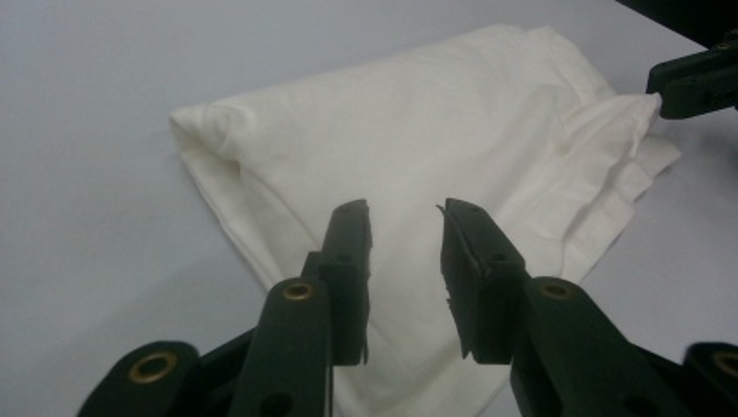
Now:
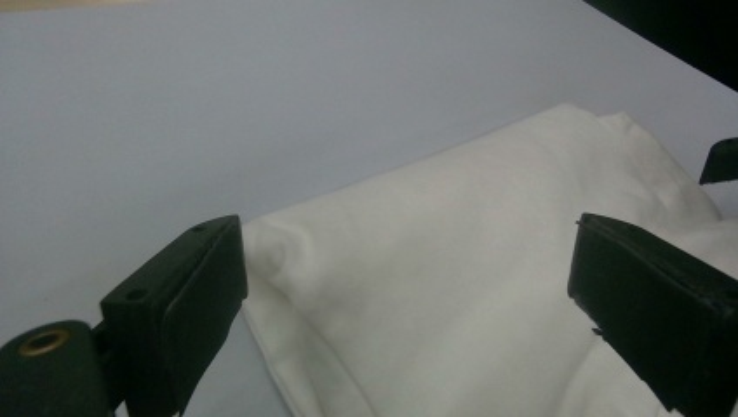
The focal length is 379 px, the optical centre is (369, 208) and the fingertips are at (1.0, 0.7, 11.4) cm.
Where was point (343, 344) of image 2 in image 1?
[286, 190]
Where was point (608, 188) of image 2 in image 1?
[529, 80]
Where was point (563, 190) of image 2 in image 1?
[488, 80]
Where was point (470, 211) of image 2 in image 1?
[403, 93]
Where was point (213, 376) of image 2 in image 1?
[170, 232]
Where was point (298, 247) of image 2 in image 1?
[242, 117]
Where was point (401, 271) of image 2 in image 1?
[339, 138]
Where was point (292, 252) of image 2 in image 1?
[236, 119]
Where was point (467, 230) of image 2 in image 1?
[400, 108]
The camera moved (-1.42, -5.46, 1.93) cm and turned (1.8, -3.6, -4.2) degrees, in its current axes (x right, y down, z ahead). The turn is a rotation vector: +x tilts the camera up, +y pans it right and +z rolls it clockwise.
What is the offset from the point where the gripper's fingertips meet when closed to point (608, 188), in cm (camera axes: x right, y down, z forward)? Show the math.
In image 1: (529, 80)
Lens distortion: small
Corrected for the turn = (529, 80) rotated by (-1.8, 3.6, 4.2) degrees = (565, 103)
Disparity in y = 103 - 188 = -85 px
Pixels from centre = 103 - 208 = -105 px
Depth = (focal length * move down - pixels from centre * move ahead) / disparity = (379 * (-5.46) - (-105) * 1.93) / (-85) = (-2069.34 - (-202.65)) / (-85) = -1866.69 / (-85) = 22.0 cm
Right of the camera = (x - centre x) * depth / focal length = (608 - 369) * 22.0 / 379 = 13.9 cm
Down from the camera = (y - centre y) * depth / focal length = (188 - 208) * 22.0 / 379 = -1.2 cm
Offset = (right, down, depth) - fingertips = (13.9, -1.2, 22.0) - (1.0, 0.7, 11.4) = (12.9, -1.9, 10.6) cm
Between the fingers? no
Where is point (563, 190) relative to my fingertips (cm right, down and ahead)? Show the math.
In image 1: (488, 80)
Lens distortion: small
Corrected for the turn = (488, 80) rotated by (-1.8, 3.6, 4.2) degrees = (522, 100)
Disparity in y = 100 - 190 = -90 px
Pixels from centre = 100 - 208 = -108 px
Depth = (focal length * move down - pixels from centre * move ahead) / disparity = (379 * (-5.46) - (-108) * 1.93) / (-90) = (-2069.34 - (-208.44)) / (-90) = -1860.9 / (-90) = 20.7 cm
Right of the camera = (x - centre x) * depth / focal length = (563 - 369) * 20.7 / 379 = 10.6 cm
Down from the camera = (y - centre y) * depth / focal length = (190 - 208) * 20.7 / 379 = -1.0 cm
Offset = (right, down, depth) - fingertips = (10.6, -1.0, 20.7) - (1.0, 0.7, 11.4) = (9.6, -1.7, 9.3) cm
Between the fingers? no
